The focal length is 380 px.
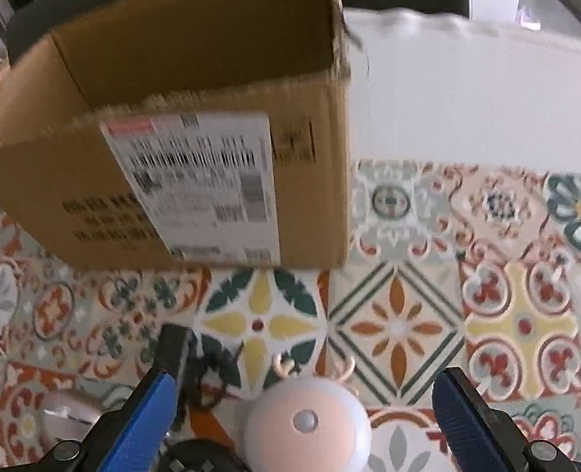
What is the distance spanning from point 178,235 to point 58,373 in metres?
0.158

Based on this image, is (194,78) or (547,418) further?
(194,78)

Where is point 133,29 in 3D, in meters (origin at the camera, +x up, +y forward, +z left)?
(0.160, 0.242, 0.120)

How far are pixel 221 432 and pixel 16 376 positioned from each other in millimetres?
196

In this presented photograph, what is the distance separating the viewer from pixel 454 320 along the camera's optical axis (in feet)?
0.749

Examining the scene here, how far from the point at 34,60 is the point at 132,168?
178 millimetres

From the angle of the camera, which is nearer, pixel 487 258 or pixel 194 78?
pixel 487 258

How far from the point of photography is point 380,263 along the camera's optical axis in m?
0.258

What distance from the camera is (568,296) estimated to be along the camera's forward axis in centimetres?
22.2

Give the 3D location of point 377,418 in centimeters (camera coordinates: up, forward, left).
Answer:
(-10.8, 20.4, -5.2)

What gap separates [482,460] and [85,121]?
185mm

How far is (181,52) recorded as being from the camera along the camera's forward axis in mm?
263

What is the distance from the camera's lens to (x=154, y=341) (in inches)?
9.79

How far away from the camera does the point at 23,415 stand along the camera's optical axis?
0.745 ft

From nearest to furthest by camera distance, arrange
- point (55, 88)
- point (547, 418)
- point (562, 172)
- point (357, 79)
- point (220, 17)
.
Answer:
1. point (547, 418)
2. point (220, 17)
3. point (55, 88)
4. point (562, 172)
5. point (357, 79)

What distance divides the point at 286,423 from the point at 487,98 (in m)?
0.357

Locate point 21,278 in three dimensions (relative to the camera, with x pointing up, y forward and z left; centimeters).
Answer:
(-3.4, 29.8, 26.1)

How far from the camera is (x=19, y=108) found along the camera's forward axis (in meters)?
0.219

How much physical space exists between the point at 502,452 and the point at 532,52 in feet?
1.690

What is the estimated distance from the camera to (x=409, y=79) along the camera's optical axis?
0.363 metres

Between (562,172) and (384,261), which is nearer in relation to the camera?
(384,261)

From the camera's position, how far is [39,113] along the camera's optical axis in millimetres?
243

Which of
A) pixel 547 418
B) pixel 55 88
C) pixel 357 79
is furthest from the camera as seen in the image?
pixel 357 79
